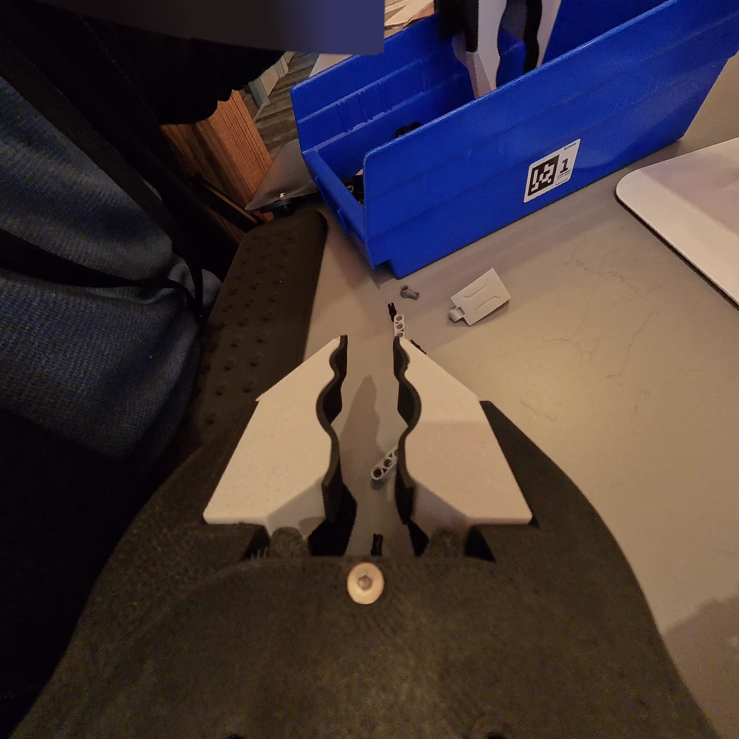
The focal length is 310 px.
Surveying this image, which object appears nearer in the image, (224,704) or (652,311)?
(224,704)

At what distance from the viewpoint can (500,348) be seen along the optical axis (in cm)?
20.1

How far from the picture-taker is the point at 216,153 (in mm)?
518

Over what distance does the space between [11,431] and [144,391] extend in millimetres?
65

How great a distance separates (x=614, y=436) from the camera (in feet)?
0.514

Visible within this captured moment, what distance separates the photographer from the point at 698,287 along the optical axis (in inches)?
7.30

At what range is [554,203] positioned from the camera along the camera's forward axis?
10.26 inches

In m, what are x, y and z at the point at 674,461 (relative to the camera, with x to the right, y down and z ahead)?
(0.142, 0.043, 0.144)

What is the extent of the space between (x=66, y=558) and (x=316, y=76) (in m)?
0.412

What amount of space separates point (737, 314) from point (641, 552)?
0.476 ft

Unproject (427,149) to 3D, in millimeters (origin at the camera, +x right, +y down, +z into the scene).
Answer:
(34, -128, 181)

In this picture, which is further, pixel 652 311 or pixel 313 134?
pixel 313 134

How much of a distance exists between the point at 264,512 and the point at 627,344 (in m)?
0.211

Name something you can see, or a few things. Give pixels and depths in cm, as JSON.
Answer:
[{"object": "grey counter", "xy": [560, 400], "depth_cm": 17.4}, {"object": "short grey perforated beam", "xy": [385, 465], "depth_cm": 17.5}]

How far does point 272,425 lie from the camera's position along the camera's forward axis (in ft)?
0.278

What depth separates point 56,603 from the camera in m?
0.147

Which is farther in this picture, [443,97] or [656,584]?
[443,97]

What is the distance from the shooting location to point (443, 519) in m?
0.067
